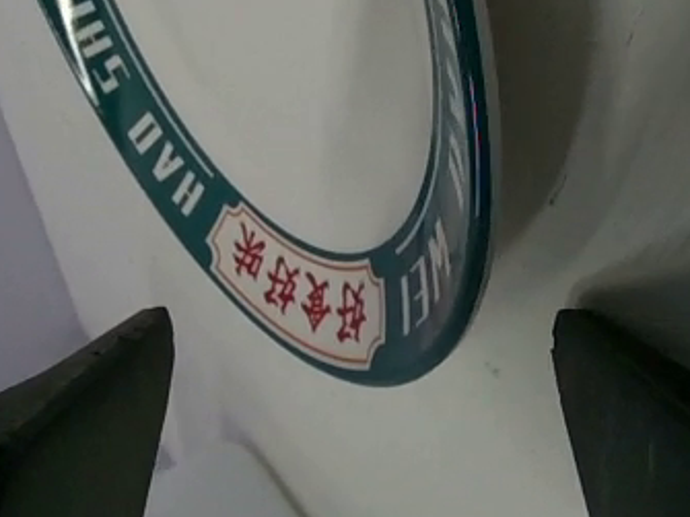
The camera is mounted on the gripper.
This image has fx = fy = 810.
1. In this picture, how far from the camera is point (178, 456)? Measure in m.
0.69
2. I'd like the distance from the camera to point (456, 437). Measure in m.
0.21
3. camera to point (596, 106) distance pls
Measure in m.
0.11
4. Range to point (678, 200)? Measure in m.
0.11
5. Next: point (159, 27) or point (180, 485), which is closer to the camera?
point (159, 27)
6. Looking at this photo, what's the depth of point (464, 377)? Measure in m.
0.19
